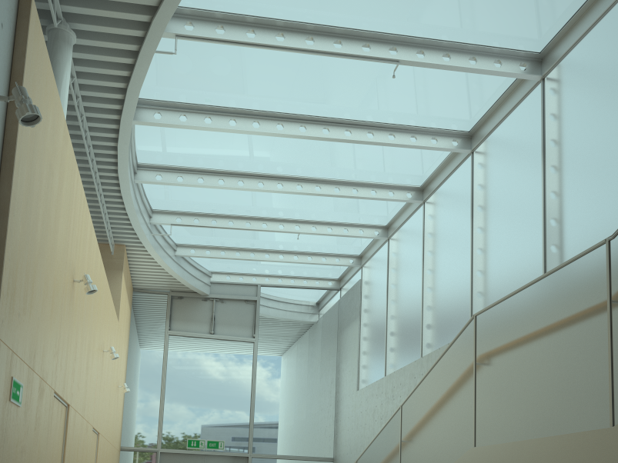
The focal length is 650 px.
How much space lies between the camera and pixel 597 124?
670 cm

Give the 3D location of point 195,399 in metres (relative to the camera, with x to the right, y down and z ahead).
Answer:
(-2.52, 3.61, 13.99)

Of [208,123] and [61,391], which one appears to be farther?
[208,123]

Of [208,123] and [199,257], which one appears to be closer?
[208,123]

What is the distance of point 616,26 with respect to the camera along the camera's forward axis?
22.1 feet

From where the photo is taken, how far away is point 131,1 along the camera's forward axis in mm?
6219

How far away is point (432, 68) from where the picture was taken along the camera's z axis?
770 centimetres

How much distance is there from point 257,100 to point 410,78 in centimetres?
184

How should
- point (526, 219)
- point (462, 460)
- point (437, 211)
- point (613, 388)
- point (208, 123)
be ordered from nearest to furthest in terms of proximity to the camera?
point (613, 388)
point (462, 460)
point (526, 219)
point (208, 123)
point (437, 211)

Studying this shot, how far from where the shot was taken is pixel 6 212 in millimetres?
3831

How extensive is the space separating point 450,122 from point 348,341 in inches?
250

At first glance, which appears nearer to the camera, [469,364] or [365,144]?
[469,364]

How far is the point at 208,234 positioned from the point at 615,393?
10316 mm

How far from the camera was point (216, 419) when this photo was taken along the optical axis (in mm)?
13920

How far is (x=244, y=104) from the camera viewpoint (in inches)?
343

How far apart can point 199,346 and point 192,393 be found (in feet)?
3.53

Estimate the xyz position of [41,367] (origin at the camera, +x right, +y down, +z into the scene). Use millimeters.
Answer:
(-1992, 984, 4774)

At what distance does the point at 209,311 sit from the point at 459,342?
10.4m

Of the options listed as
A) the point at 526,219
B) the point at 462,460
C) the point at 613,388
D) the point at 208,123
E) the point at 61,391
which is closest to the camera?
the point at 613,388

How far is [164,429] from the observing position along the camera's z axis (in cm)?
1360

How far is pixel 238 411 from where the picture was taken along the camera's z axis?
14.1 meters

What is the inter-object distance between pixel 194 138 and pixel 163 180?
108 centimetres

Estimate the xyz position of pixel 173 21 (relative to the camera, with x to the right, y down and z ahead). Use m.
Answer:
(-1.32, -1.96, 7.14)
